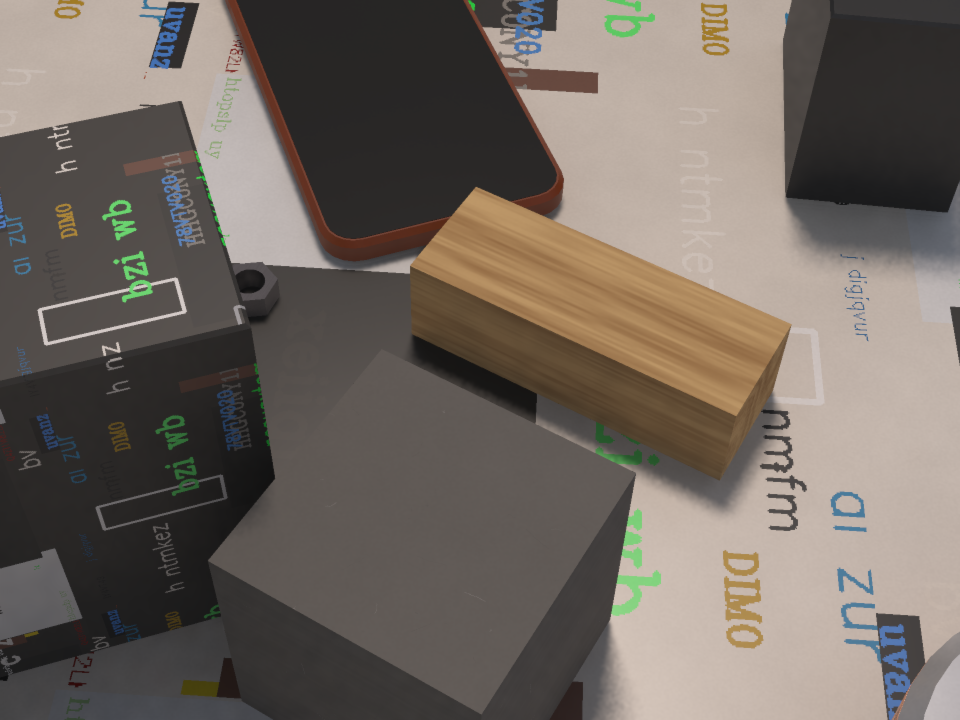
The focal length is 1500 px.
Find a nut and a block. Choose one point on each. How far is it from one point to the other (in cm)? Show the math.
Nut: pixel (260, 280), depth ~ 39.2 cm
Block: pixel (597, 330), depth ~ 35.4 cm
Difference across the image ~ 8.6 cm
Depth difference = 39.2 - 35.4 = 3.8 cm
Straight-line distance = sqrt(difference across the image**2 + depth difference**2) = sqrt(8.6**2 + 3.8**2) = 9.4 cm
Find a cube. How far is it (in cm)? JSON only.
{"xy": [422, 561], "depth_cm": 27.7}
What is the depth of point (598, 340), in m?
0.352
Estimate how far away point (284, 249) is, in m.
0.403
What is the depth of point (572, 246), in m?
0.370
